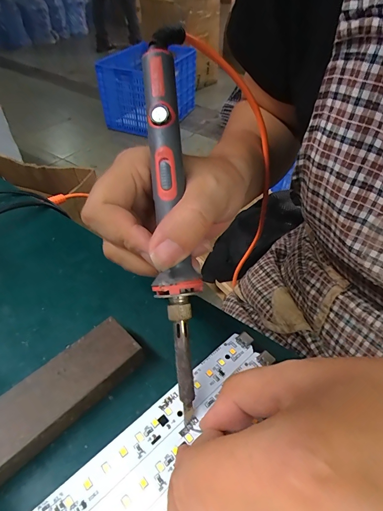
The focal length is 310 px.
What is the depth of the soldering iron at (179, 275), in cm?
17.2
